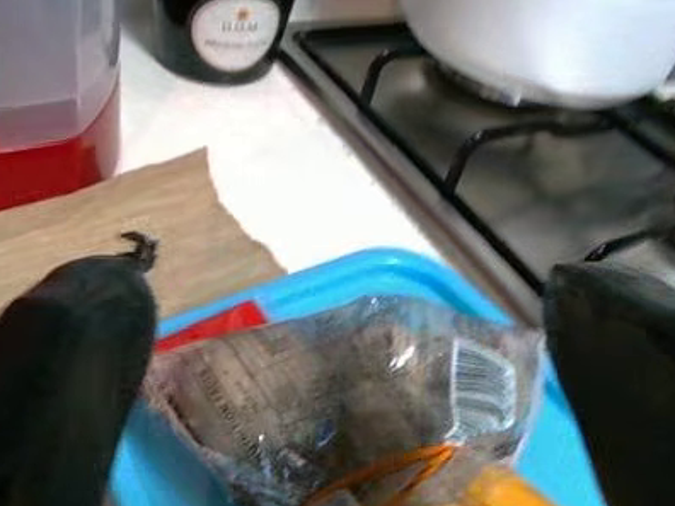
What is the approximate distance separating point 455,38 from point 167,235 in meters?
0.215

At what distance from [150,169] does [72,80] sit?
0.072m

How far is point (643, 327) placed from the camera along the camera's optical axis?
0.079 meters

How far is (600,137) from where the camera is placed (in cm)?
46.2

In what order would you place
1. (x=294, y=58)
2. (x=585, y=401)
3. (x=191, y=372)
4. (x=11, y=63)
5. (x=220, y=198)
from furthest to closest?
(x=294, y=58) → (x=220, y=198) → (x=11, y=63) → (x=191, y=372) → (x=585, y=401)

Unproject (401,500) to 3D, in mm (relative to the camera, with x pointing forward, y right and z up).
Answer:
(133, 12, -46)

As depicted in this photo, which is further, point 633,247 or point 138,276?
point 633,247

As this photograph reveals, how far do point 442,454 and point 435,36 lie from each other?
337 mm

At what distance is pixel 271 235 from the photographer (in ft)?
1.149

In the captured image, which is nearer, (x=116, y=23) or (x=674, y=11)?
(x=116, y=23)

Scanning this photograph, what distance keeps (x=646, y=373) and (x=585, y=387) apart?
1.7 cm

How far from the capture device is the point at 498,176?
0.411 metres

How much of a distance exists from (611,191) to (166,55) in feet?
0.937

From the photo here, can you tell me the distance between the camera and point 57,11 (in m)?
0.259

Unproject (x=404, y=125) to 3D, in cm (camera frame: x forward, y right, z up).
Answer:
(44.0, 4.2, 8.1)

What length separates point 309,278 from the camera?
0.250 metres

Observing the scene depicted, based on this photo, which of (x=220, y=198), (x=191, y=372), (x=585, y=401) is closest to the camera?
(x=585, y=401)

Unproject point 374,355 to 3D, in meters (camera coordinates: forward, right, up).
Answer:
(0.163, 0.008, -0.024)

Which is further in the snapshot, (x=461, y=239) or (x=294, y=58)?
(x=294, y=58)

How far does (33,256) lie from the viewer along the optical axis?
28.8 centimetres

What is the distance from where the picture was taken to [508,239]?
0.373 metres

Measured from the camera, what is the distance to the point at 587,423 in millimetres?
94

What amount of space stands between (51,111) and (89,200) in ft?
0.164
